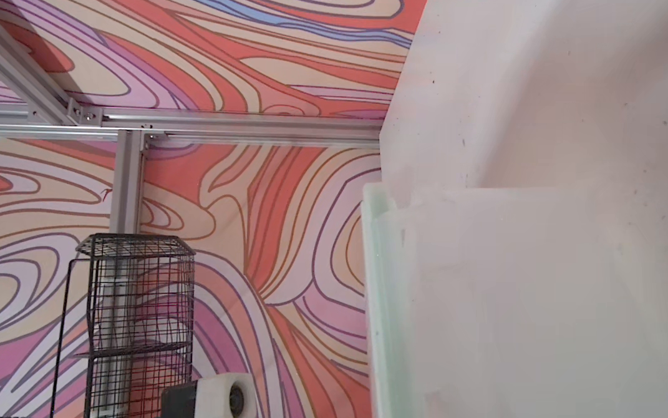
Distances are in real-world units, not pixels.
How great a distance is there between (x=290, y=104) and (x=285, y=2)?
0.201m

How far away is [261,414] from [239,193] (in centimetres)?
30.4

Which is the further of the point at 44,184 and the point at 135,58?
the point at 44,184

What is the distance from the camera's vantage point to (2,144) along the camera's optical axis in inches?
27.46

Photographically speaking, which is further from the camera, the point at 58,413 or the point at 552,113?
the point at 58,413

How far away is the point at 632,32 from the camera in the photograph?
0.140 m

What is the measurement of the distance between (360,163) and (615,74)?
573 mm

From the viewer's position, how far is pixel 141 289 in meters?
0.631

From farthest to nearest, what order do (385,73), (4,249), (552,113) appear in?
(4,249)
(385,73)
(552,113)

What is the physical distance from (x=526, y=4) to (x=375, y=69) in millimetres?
376

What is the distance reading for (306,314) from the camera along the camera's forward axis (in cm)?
64.9

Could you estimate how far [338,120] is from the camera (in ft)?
2.335

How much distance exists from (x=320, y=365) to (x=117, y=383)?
253 millimetres

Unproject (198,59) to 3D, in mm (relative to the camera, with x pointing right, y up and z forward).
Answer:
(-166, 179, 591)

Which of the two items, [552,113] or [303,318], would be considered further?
[303,318]

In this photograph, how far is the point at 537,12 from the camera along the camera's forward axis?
0.680ft

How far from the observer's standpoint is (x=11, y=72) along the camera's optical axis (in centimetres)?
55.8

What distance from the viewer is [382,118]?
0.716m

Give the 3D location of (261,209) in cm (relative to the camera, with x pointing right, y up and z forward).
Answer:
(-10.6, -0.1, 69.0)

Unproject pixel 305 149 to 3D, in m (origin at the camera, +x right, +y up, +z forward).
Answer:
(-0.040, 0.092, 0.720)

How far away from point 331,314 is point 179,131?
1.138 ft

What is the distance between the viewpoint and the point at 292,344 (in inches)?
25.09

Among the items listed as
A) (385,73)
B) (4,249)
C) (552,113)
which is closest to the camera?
(552,113)
